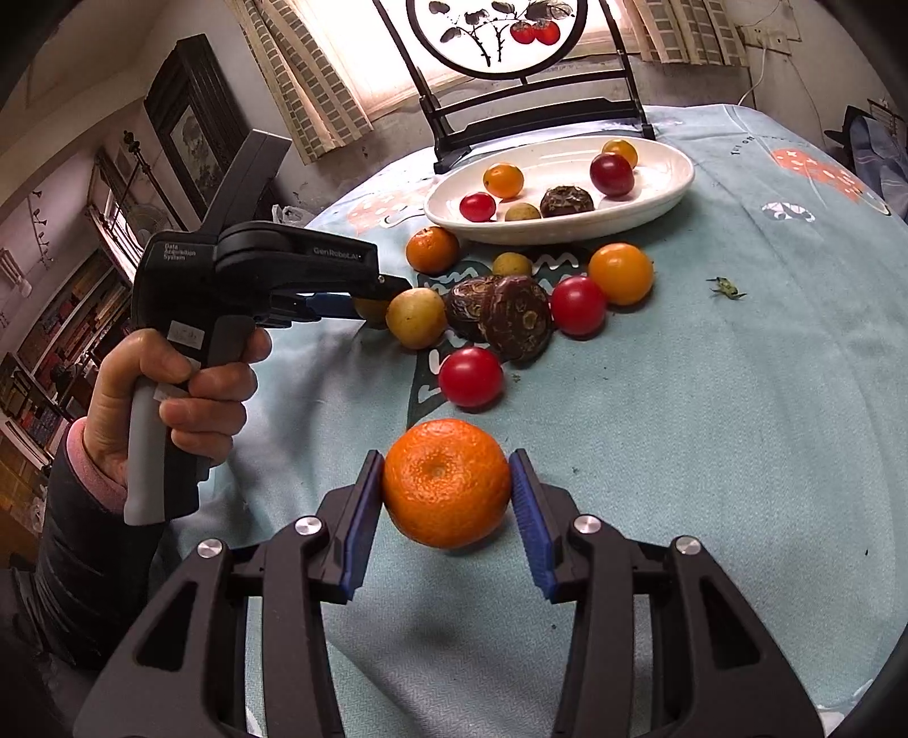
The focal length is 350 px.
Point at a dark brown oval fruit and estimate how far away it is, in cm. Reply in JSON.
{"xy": [515, 324], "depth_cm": 16.4}
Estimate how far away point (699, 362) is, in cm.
13.2
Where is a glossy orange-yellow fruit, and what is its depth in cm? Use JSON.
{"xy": [446, 482], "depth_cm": 10.5}
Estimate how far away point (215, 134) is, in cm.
105.4
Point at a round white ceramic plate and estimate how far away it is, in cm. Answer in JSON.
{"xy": [663, 172], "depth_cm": 24.6}
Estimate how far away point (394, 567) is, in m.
0.13
